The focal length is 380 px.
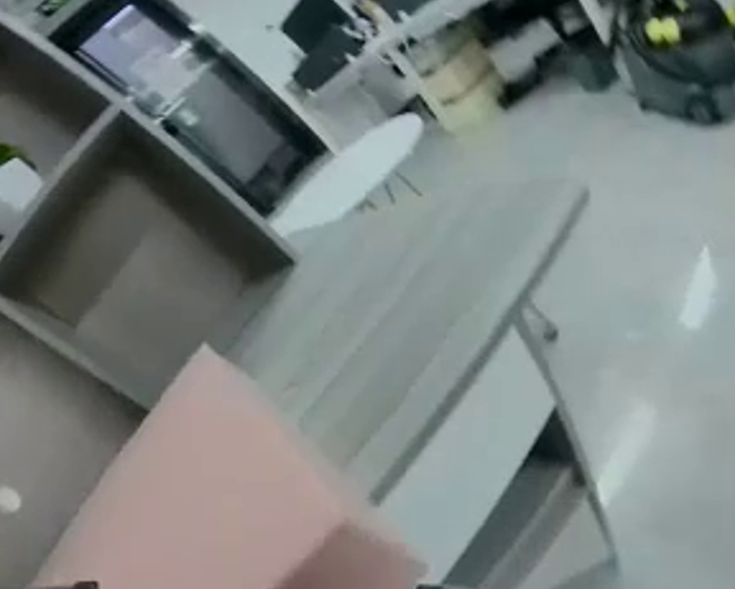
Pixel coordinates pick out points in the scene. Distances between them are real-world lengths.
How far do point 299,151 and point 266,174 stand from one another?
1.259ft

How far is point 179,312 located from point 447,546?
0.453 metres

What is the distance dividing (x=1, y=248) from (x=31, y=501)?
0.399 m

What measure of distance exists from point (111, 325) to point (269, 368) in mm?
304

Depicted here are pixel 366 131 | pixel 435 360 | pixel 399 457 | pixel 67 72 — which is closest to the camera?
pixel 399 457

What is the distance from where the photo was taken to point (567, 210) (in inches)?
8.71

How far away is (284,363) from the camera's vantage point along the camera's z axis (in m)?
0.302

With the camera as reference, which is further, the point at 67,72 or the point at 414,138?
the point at 414,138

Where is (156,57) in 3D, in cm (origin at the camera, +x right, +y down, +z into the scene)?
(-154.3, -206.6, 280.7)

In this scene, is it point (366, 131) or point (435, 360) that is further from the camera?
point (366, 131)

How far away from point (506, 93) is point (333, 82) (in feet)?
3.979

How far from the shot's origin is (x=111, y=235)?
45.9 cm

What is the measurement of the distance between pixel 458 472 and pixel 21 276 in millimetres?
538

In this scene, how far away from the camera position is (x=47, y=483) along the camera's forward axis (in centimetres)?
39.1

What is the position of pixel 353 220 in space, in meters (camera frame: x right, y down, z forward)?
(-0.014, -0.081, 0.444)

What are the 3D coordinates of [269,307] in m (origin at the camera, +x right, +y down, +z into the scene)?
(-0.108, 0.012, 0.427)

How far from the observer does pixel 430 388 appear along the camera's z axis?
0.185 m

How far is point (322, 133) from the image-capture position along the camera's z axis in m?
3.443

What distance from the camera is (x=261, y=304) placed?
452 millimetres

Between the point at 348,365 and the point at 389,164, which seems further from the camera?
the point at 389,164

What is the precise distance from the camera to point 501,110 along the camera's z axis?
2447 mm

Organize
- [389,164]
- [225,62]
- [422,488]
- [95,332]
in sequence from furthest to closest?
[225,62] → [389,164] → [95,332] → [422,488]

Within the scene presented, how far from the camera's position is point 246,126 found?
324.2 centimetres
